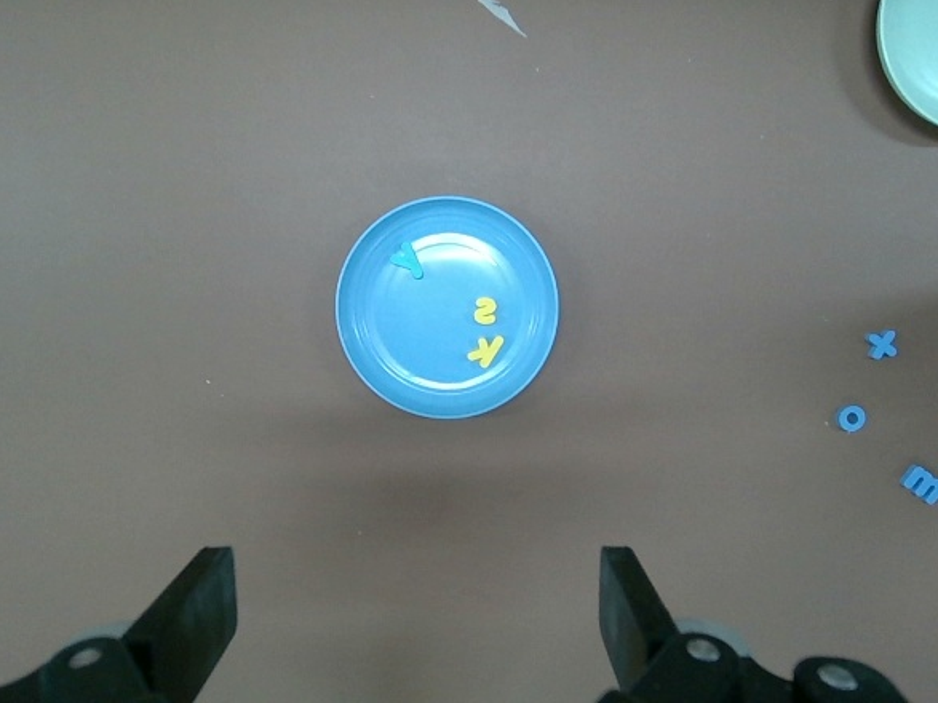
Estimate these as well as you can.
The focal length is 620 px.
- How far ahead of the fingertips is the blue plate at pixel [448, 307], measured along the gripper's pointing direction, in centimeters? Digits only.
= 40.7
- Does the ray from the fingers go within 2 centimeters of the blue plate at pixel [448, 307]? Yes or no?
= No
